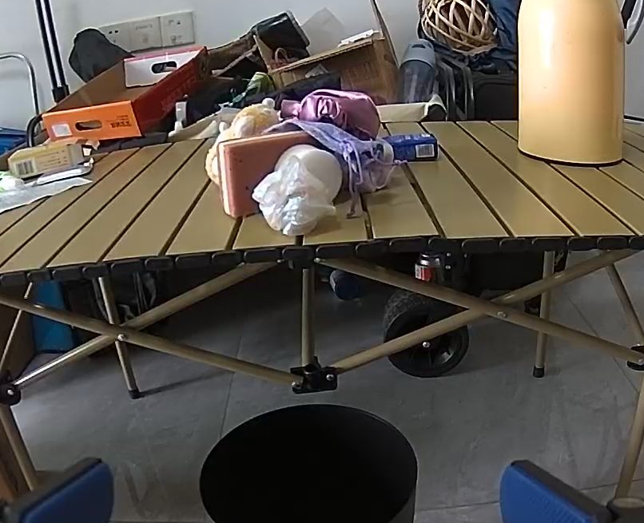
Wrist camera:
Estimate, in the real 3D scene, the distance from pixel column 626, row 183 to pixel column 502, row 412. Measure in cm. Round it.
=> That's roughly 55 centimetres.
how far between pixel column 317, row 47 and pixel column 367, row 319
Measure in cm. Round it.
=> 67 centimetres
So how far away from us is pixel column 317, row 47 in this picture? Measure in cm. Round it.
=> I'd say 137 centimetres.
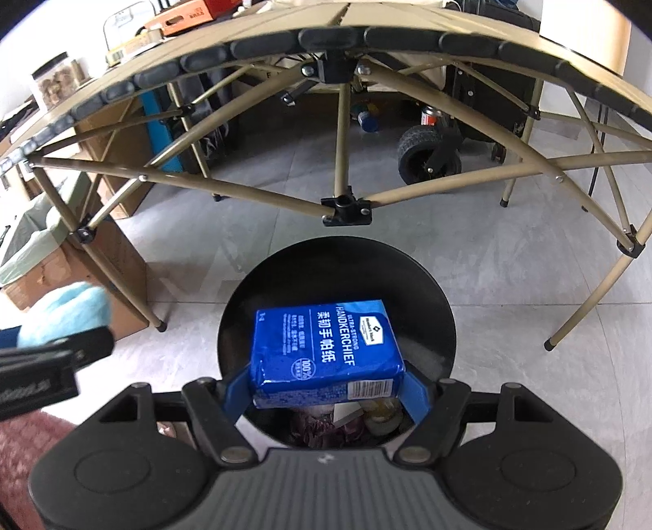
Estimate, in the real 3D scene, the distance from pixel column 439, row 173 to pixel column 313, row 87. Measure in cm. Round it.
=> That's roughly 39 centimetres.
how far between pixel column 504, row 160 and pixel column 80, row 197
Measure in cm. Round it.
=> 119 centimetres
So how far away from us is pixel column 504, row 160 in this picture? Measure in cm. Round it.
=> I'd say 83 centimetres.
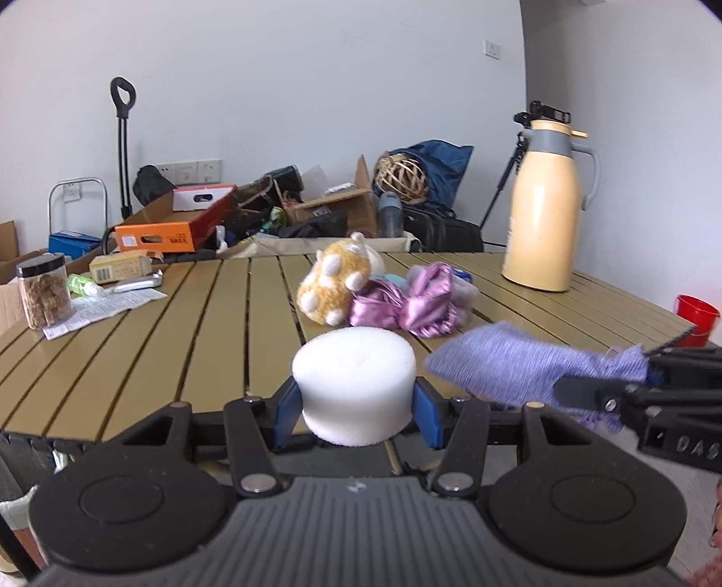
Estimate, in the real 3D scene, the distance from pixel column 76, row 329 to pixel column 113, row 75. Measure in cm. Round it.
=> That's roughly 118 centimetres.
how far between pixel column 201, row 115 and pixel column 355, row 378
Measure in cm. Round it.
=> 126 centimetres
So how far away from us is pixel column 201, row 115 in this picture? Measure in cm. Round it.
=> I'd say 100 centimetres.
